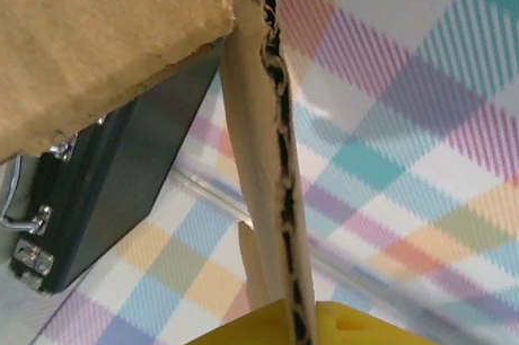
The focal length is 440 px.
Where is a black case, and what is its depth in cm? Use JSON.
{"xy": [100, 192], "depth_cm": 42.0}
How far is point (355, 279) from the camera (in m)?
0.948
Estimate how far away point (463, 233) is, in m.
0.643
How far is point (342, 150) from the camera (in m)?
0.622
